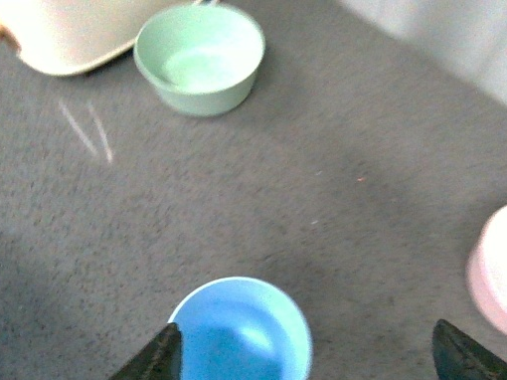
What is the distance that the fingertips are from the top blue cup at (x=242, y=352)?
=> Approximately 7.9 in
